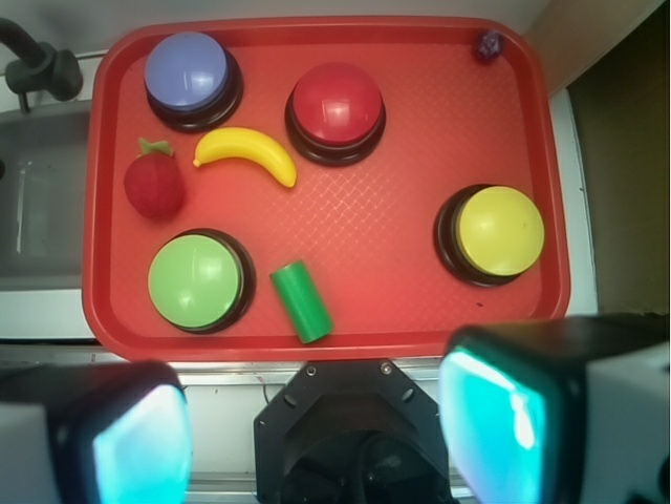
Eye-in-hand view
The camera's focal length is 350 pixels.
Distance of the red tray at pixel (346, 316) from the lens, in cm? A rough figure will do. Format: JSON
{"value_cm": 30}
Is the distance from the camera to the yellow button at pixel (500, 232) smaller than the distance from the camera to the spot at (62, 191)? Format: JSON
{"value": true}
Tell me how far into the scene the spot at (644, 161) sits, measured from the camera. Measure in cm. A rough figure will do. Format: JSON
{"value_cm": 25}
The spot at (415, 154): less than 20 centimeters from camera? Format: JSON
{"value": false}
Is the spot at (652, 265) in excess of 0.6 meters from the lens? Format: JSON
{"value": false}
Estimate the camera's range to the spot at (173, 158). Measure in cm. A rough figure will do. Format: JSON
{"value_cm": 30}
